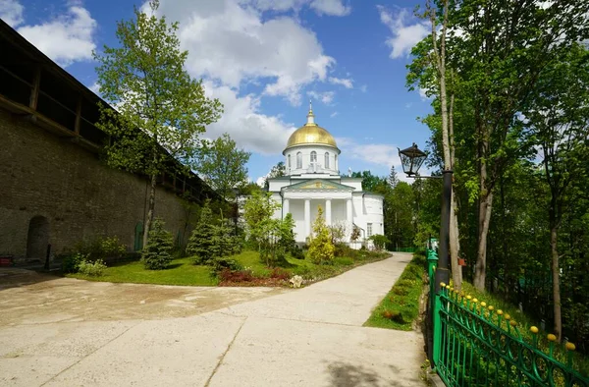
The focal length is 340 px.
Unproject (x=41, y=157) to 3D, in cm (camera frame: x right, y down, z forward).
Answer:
(-1047, -148, 1392)

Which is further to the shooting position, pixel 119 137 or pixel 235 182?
pixel 235 182

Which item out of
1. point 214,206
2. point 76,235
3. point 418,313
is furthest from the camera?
point 214,206

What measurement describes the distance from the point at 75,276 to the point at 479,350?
12.9 metres

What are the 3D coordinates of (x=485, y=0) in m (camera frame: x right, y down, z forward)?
(6.65, -6.72, 11.72)

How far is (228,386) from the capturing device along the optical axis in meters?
3.79

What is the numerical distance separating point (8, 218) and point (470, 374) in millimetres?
15273

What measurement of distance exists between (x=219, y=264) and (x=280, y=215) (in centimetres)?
2924

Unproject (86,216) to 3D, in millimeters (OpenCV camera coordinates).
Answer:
(-10488, 1165, 16984)

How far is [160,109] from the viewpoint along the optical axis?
1738cm

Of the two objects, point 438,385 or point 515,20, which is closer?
point 438,385

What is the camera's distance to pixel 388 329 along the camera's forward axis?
6.49 meters

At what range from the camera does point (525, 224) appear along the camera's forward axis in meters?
24.3

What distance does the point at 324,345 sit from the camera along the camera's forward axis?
536 centimetres

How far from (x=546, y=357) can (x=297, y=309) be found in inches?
240

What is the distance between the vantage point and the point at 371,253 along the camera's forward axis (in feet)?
98.6

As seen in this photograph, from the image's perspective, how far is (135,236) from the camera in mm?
22234

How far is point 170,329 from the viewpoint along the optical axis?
5820 millimetres

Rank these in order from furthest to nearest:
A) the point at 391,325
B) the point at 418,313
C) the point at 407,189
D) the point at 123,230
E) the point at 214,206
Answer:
the point at 407,189 → the point at 214,206 → the point at 123,230 → the point at 418,313 → the point at 391,325

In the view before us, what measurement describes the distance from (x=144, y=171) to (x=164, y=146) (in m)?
1.62

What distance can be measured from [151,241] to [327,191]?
1057 inches

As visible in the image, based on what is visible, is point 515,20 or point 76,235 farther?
point 76,235

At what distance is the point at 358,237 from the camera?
1499 inches
